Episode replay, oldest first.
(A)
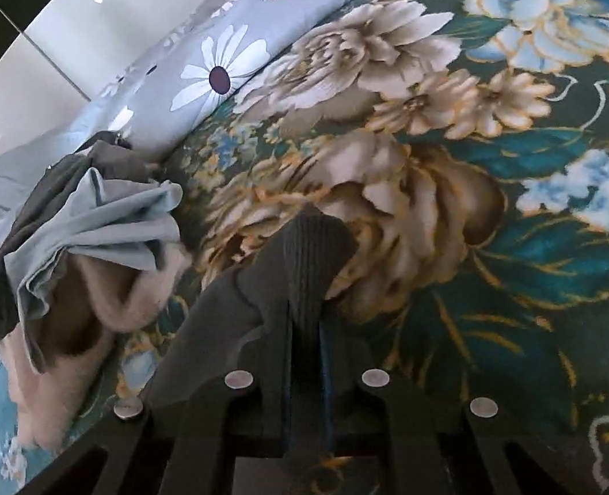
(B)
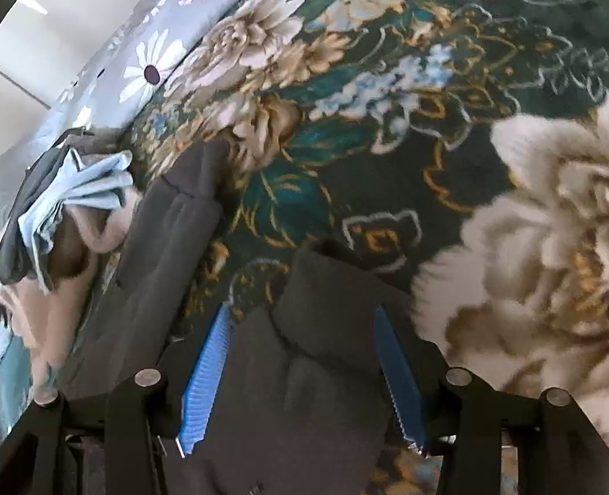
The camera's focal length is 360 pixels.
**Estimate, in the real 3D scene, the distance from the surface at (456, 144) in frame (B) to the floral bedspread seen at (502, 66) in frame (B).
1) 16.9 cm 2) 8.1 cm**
2

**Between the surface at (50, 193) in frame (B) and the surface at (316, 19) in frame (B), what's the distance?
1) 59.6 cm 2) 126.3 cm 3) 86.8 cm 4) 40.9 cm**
4

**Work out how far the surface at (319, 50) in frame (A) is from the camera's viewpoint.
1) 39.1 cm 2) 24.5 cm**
1

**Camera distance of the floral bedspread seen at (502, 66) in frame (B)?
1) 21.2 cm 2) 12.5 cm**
1

